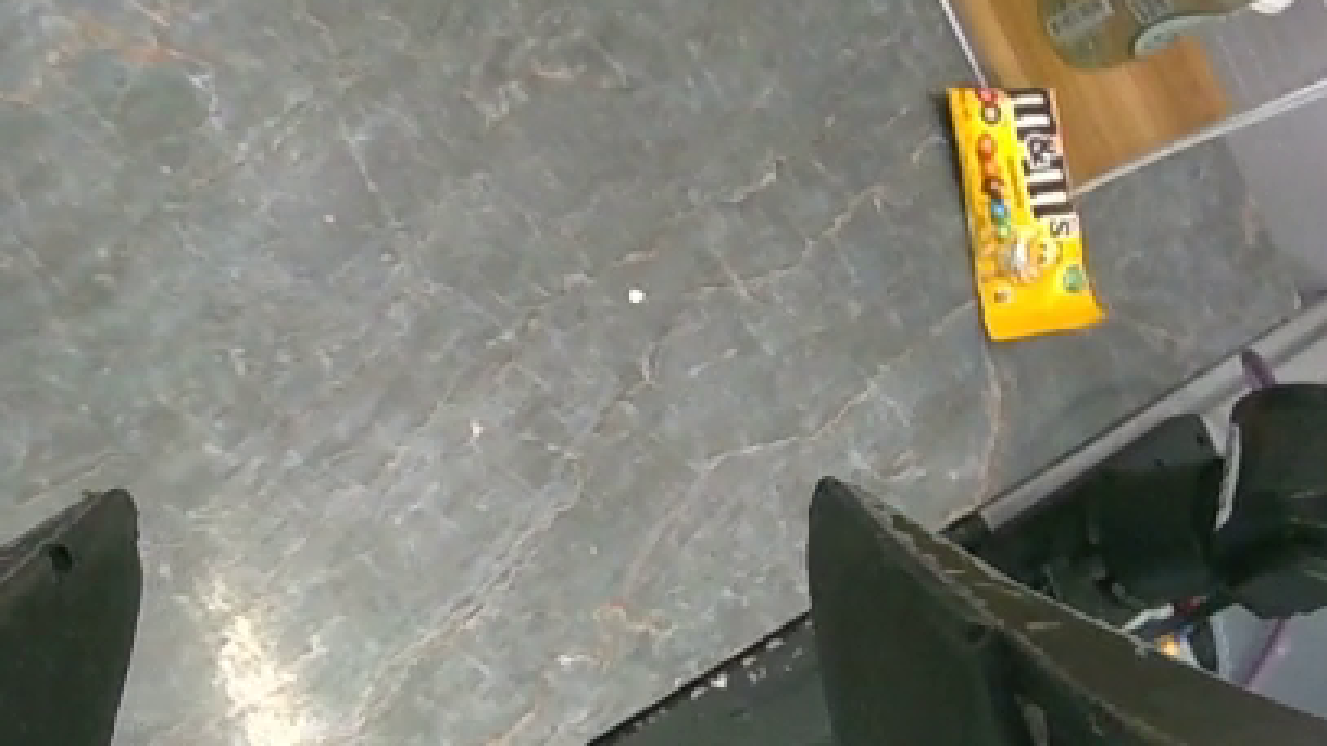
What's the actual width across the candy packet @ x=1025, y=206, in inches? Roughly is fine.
Roughly 2 in.

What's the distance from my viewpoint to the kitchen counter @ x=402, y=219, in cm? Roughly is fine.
Roughly 50 cm.

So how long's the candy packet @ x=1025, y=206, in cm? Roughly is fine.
Roughly 12 cm.

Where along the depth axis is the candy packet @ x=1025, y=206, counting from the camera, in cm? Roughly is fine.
Roughly 63 cm.

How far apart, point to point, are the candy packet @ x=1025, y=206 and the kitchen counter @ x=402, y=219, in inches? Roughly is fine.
Roughly 13 in.

